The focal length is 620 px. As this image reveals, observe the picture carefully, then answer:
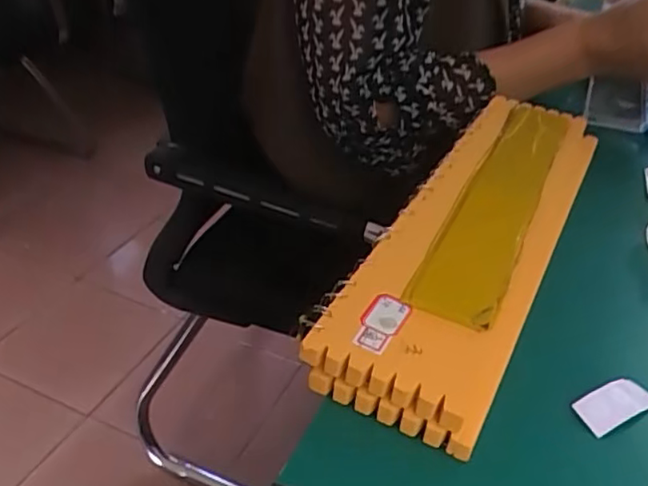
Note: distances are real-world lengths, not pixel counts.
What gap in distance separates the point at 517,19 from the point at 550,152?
0.976 ft

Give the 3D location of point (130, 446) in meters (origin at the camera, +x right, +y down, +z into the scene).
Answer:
(-0.362, 0.379, 1.162)

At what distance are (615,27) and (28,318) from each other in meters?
1.429

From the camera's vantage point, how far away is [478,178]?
0.417 meters

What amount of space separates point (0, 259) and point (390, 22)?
5.004 feet

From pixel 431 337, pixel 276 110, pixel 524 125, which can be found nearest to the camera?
pixel 431 337

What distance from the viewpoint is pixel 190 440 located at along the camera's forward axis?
1362 mm

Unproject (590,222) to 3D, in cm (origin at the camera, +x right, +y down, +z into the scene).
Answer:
(18.7, -1.4, 43.7)

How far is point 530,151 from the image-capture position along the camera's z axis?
45.2 centimetres

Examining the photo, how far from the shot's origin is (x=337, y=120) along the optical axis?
1.995 feet

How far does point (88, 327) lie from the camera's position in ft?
4.860

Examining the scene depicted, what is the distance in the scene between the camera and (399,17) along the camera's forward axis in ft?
1.769

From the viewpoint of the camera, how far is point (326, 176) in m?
0.710

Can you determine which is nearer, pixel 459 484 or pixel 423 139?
pixel 459 484

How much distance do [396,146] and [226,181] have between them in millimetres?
214

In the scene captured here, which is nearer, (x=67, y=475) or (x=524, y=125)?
(x=524, y=125)

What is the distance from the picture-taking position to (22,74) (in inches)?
86.02

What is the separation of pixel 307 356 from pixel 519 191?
0.199 metres

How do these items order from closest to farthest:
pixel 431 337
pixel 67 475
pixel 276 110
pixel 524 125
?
pixel 431 337 → pixel 524 125 → pixel 276 110 → pixel 67 475

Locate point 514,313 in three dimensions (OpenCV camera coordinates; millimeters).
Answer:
(100, 37, 329)

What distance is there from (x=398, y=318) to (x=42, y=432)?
1.143 m

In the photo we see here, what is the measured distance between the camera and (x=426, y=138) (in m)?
0.589

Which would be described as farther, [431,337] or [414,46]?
[414,46]
